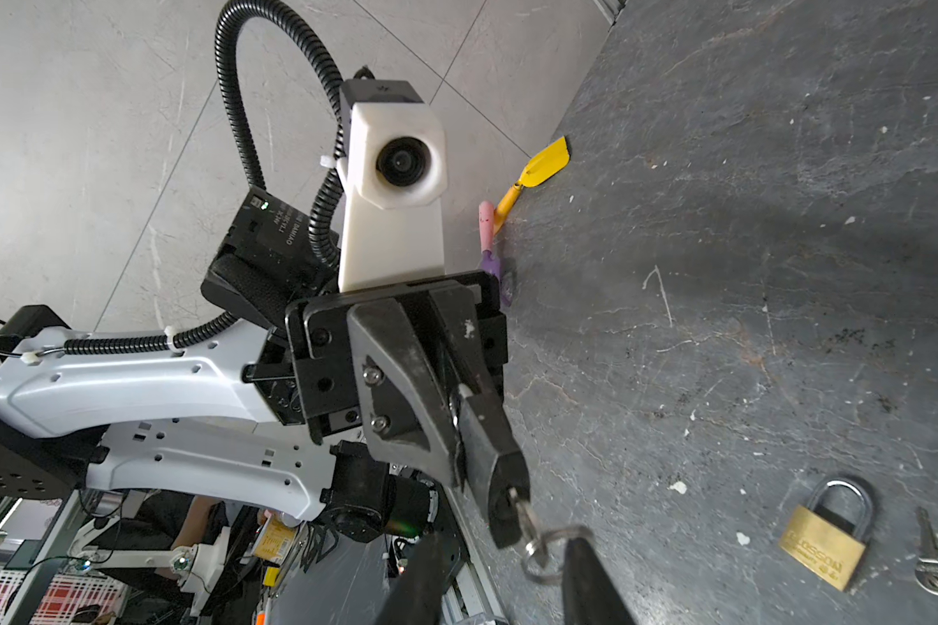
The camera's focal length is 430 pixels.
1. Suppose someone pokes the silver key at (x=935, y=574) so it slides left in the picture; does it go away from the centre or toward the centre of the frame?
toward the centre
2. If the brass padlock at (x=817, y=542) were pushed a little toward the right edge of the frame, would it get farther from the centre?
yes
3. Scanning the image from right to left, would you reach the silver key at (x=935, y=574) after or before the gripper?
before
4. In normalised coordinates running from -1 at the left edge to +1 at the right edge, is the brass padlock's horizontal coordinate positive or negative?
positive
